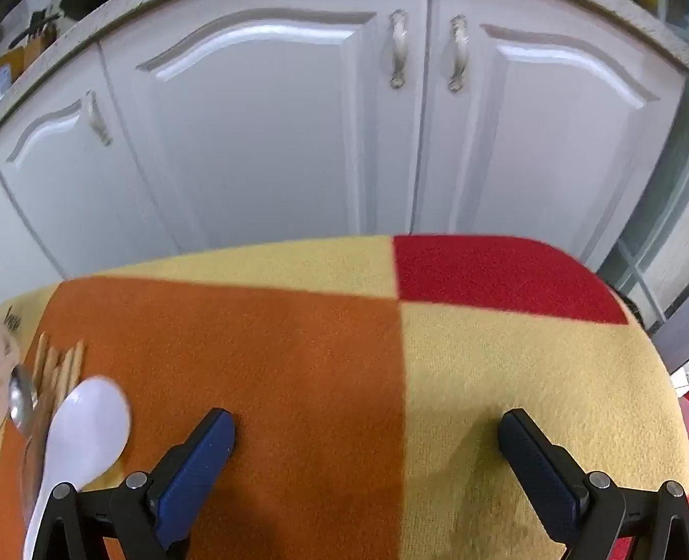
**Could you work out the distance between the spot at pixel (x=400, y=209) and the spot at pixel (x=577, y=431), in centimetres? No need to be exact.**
43 cm

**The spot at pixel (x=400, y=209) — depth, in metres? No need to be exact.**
0.49 m

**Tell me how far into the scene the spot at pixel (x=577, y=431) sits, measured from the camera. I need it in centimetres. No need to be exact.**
9 cm

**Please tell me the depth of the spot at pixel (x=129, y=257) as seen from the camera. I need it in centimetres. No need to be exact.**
58 cm

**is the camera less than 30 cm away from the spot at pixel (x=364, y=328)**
yes

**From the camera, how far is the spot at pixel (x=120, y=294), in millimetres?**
160 mm

